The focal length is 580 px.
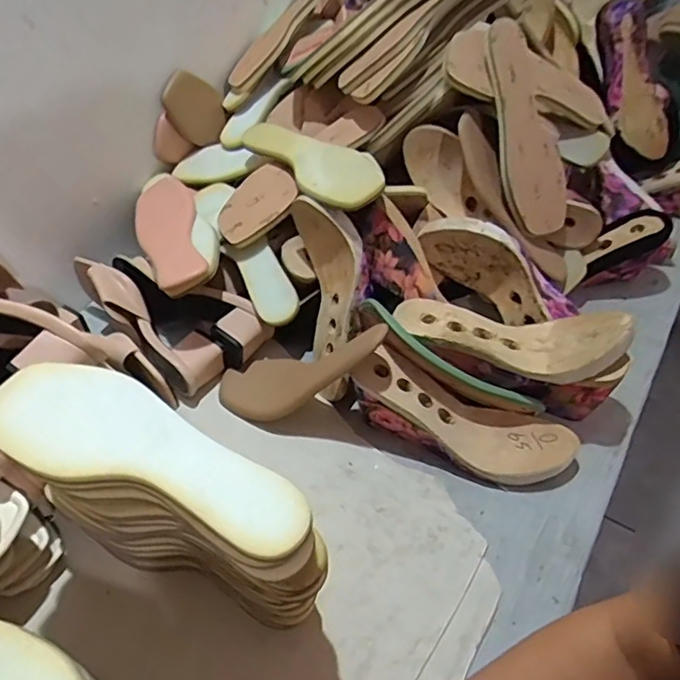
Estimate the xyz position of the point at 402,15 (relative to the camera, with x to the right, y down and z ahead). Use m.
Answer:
(0.073, -0.380, 0.708)

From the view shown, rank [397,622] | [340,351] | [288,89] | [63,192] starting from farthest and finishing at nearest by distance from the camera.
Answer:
[288,89], [63,192], [340,351], [397,622]

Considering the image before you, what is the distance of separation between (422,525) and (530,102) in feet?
1.639

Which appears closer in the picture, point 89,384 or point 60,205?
point 89,384

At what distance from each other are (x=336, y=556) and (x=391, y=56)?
0.566m

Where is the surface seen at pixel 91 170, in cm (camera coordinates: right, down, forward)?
(-31.3, -21.2, 73.1)

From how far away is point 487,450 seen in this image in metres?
0.610

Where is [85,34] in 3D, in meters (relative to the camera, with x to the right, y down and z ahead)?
(-0.280, -0.334, 0.646)

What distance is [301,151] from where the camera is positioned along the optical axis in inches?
27.54

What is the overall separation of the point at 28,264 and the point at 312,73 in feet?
1.416

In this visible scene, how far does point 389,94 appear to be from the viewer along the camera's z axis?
0.768 m

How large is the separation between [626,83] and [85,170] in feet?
2.422

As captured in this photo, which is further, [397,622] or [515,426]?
[515,426]

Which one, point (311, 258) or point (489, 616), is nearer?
point (489, 616)

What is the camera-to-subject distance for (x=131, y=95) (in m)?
0.734

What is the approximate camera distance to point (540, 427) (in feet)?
2.063

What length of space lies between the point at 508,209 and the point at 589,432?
27.5 cm

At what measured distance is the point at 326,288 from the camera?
697 mm

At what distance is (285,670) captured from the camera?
494mm

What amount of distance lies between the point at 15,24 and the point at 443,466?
2.065ft

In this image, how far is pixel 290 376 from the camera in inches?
25.99

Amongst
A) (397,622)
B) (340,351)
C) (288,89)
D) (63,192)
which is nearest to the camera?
(397,622)

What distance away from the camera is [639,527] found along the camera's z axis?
128.9 centimetres
